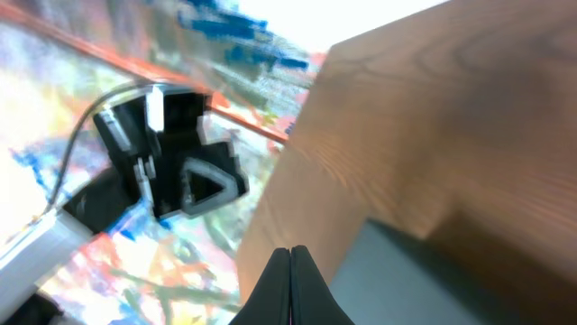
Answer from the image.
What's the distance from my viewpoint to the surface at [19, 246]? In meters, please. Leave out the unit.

0.329

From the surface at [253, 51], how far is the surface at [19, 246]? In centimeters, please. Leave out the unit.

97.3

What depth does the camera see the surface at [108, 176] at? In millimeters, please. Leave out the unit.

331

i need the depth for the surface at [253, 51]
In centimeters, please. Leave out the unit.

113.1

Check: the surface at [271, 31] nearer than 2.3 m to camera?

yes

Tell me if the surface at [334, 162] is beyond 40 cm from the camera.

yes

